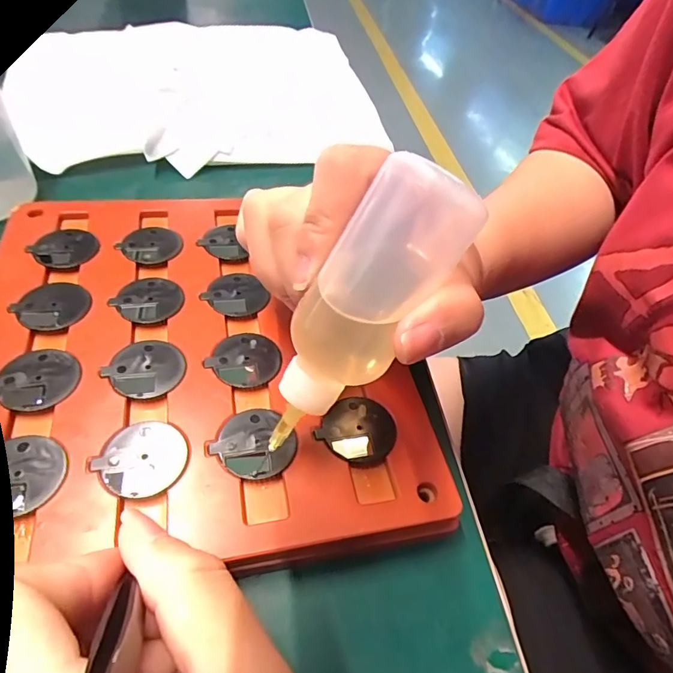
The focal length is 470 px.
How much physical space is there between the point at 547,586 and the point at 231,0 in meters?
0.777

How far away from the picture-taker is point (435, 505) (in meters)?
0.168

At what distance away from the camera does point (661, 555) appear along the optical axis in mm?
182

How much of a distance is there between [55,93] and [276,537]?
57.5cm

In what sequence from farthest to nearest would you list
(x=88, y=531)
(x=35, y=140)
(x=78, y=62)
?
(x=35, y=140) → (x=78, y=62) → (x=88, y=531)

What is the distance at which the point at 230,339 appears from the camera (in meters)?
0.205

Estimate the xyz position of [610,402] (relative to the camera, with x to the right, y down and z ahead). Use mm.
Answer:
(126, 30, 215)

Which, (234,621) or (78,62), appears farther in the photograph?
(78,62)

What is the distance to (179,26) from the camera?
0.455 metres

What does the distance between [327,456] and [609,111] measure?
0.257 metres

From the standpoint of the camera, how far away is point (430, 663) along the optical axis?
0.512 feet

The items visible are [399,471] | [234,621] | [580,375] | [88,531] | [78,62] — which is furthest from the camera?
[78,62]

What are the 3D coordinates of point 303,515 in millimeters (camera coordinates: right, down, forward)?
(-11, 61, 160)

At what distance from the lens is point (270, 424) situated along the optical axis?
182mm

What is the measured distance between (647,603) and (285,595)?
0.146 m

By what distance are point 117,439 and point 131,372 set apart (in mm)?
30

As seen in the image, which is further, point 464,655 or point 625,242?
point 625,242

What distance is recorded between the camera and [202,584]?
0.339 ft

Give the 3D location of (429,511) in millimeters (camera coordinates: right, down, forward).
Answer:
(33, 62, 166)

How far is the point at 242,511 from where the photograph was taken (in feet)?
0.520

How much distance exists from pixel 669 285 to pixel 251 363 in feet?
0.570

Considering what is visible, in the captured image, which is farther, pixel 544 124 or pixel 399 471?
pixel 544 124

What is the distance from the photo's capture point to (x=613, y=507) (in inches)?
8.21
